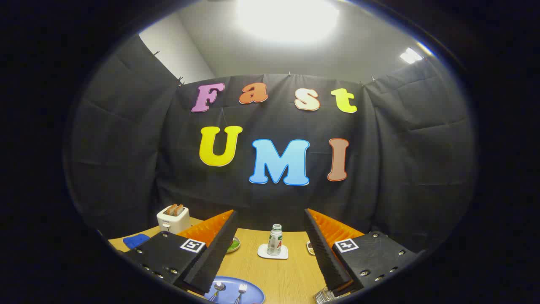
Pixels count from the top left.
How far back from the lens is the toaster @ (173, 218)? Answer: Approximately 0.429 m.
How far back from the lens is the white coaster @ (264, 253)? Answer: Approximately 0.477 m.
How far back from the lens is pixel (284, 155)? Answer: Approximately 0.805 m.
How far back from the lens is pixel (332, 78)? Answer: Approximately 0.896 m.
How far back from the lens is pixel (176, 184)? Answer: Approximately 0.826 m.
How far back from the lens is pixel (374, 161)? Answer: Approximately 0.713 m.
